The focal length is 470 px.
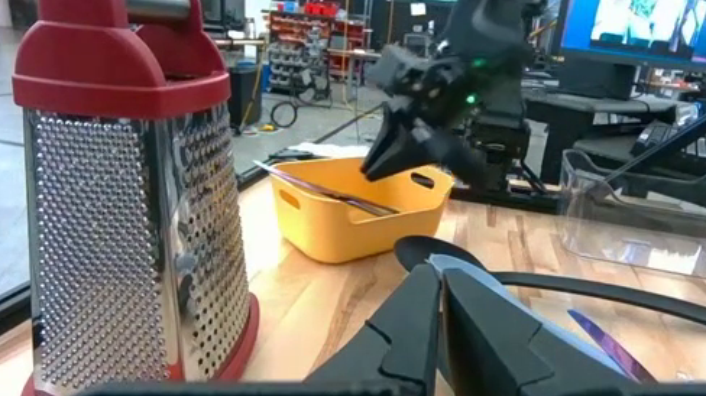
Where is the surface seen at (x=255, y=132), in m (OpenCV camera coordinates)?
(-0.748, -0.510, 3.726)

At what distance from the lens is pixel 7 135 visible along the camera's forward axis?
148.19 inches

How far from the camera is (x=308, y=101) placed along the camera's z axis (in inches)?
174.08

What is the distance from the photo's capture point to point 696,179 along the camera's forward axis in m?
0.644

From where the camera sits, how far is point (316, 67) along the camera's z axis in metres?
4.333

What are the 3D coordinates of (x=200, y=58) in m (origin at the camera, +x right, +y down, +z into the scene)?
(-0.099, -0.091, 0.317)

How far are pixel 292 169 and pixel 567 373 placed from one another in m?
0.546

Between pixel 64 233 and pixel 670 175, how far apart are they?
2.557ft

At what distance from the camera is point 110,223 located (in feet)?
0.836

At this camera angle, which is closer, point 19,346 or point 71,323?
point 71,323

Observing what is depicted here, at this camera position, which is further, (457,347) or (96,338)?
(96,338)

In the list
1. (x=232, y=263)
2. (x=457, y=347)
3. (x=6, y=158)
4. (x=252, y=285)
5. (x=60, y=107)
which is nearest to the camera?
(x=457, y=347)

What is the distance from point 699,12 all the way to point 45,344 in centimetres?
125.2

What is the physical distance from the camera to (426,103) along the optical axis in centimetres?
43.4

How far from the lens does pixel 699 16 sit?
0.958 meters

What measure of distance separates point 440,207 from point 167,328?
362 mm

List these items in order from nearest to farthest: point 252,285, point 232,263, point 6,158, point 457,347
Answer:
point 457,347 < point 232,263 < point 252,285 < point 6,158

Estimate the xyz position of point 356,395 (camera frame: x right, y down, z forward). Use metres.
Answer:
(0.000, 0.015, 0.035)

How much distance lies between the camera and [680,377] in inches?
14.49

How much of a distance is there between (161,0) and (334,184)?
0.366 meters

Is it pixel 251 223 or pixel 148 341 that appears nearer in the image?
pixel 148 341

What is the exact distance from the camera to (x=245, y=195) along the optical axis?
0.689 m

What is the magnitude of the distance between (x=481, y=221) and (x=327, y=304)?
0.304m
